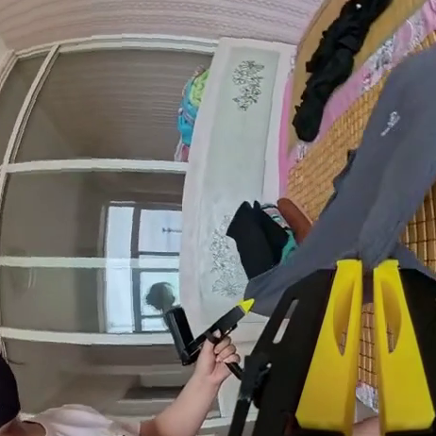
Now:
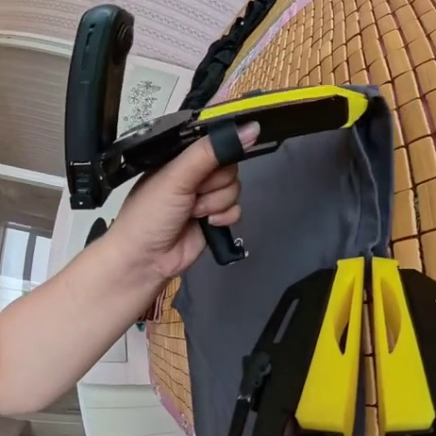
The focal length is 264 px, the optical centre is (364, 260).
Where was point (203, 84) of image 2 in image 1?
[328, 69]
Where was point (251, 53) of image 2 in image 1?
[389, 45]
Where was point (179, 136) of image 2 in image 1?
moved
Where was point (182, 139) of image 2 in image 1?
moved
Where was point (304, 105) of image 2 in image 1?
moved
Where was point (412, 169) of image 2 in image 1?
out of view
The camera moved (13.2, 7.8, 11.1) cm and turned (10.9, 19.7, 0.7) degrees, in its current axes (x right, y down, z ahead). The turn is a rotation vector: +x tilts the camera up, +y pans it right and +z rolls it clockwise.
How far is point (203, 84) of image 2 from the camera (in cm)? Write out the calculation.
In image 1: (328, 69)
Lens distortion: too large to triangulate
Depth by eye ≈ 60.6 cm
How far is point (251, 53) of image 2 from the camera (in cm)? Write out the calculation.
In image 1: (389, 45)
Lens distortion: too large to triangulate
Depth by eye ≈ 47.7 cm
